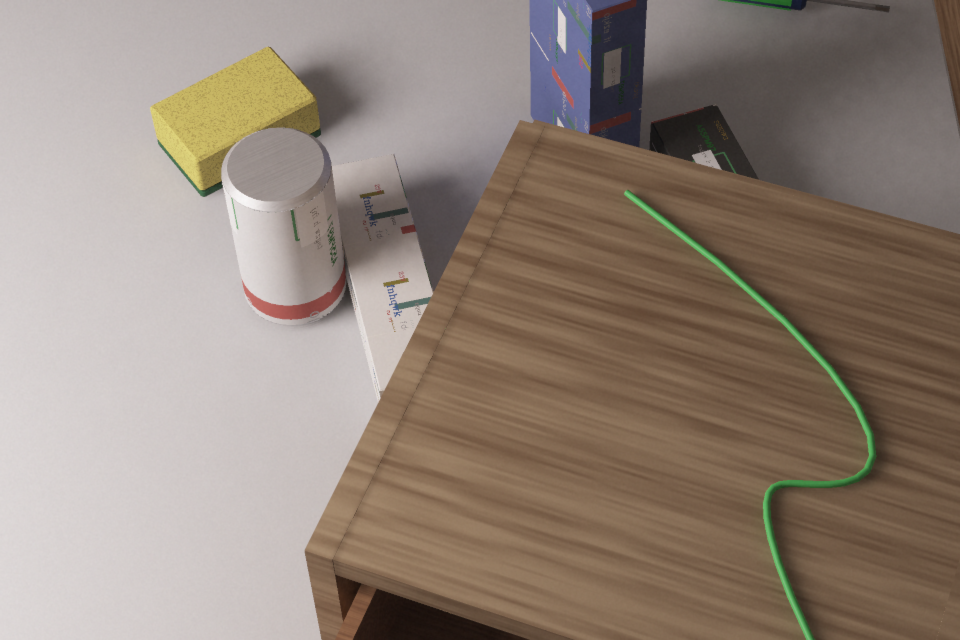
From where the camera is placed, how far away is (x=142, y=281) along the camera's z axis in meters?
1.321

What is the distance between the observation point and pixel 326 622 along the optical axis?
1.027m

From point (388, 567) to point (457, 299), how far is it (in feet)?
0.529

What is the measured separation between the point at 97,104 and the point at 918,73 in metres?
0.570

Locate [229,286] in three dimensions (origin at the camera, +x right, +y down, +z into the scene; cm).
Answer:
(-16.2, -2.2, 131.7)

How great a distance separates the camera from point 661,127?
134.0 centimetres

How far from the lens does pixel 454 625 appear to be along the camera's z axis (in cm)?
104.5

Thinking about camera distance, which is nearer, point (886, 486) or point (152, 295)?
point (886, 486)

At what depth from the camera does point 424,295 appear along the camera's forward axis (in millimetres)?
1262

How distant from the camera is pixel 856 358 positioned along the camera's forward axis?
40.57 inches

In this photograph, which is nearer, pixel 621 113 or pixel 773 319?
pixel 773 319

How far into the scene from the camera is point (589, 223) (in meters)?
1.087

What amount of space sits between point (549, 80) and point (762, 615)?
19.23 inches

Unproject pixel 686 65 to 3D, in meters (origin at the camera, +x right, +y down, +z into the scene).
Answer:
(0.144, -0.178, 1.421)

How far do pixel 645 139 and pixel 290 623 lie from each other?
1.398 feet

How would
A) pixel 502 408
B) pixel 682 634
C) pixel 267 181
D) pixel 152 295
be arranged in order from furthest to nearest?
pixel 152 295
pixel 267 181
pixel 502 408
pixel 682 634

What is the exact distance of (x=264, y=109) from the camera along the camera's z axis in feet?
4.448
